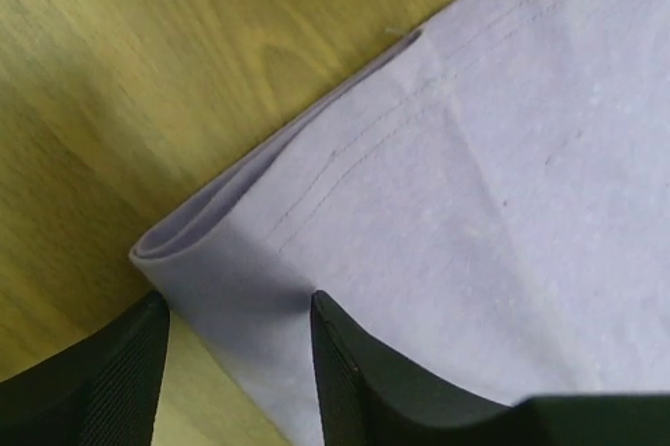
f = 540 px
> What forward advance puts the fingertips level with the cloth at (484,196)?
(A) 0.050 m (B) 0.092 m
(A) 0.050 m
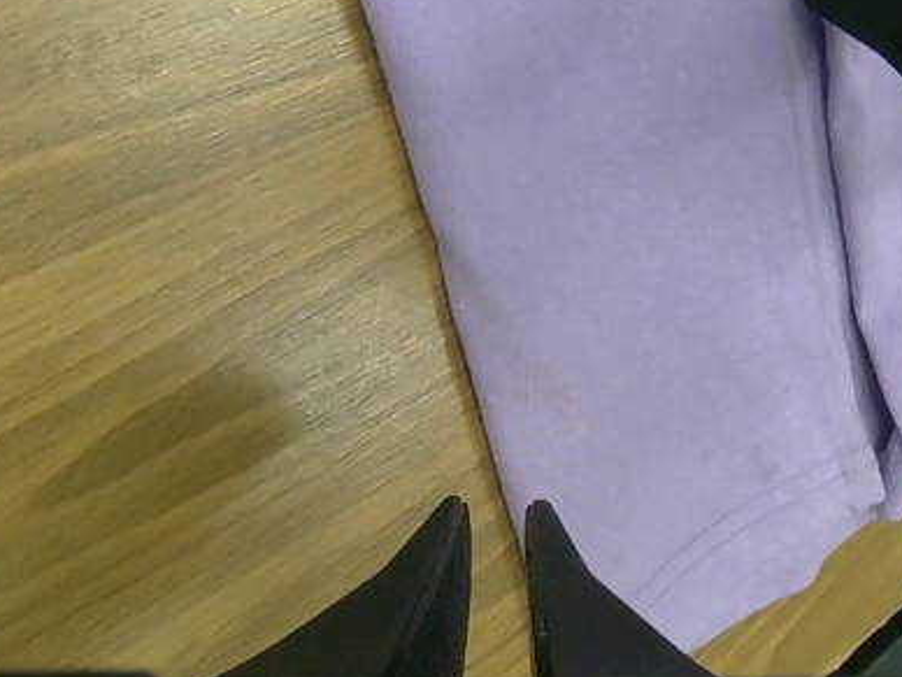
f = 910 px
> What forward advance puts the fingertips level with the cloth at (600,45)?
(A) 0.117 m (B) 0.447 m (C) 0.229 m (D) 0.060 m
(A) 0.117 m
